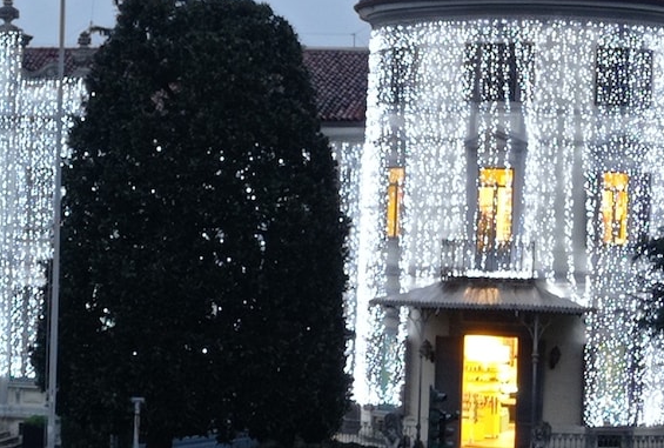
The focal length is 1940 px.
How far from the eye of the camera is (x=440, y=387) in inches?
2043

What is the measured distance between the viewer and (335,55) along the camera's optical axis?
62.3 m

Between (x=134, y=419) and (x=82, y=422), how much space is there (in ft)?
6.92

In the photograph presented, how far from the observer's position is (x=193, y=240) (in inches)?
1586

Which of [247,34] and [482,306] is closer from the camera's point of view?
[247,34]

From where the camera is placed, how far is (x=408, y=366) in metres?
52.3

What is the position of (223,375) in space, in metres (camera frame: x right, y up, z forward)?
(-2.22, -3.12, 39.80)

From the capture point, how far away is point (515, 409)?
168 feet

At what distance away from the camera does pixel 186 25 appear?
41.2m

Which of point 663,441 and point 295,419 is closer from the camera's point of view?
point 295,419

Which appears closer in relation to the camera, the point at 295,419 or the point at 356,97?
the point at 295,419

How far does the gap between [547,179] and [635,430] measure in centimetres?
705

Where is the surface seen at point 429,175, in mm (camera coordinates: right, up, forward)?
(2604, 1287, 52257)

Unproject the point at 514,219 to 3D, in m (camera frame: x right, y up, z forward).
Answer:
(4.82, 0.12, 51.89)

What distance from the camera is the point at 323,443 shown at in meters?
51.8

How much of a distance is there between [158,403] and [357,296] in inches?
622

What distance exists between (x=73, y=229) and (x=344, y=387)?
265 inches

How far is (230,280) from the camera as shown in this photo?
4009 centimetres

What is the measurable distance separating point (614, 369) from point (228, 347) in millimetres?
15422

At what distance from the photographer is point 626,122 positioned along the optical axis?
172 ft

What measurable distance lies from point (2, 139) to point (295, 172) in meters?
21.2
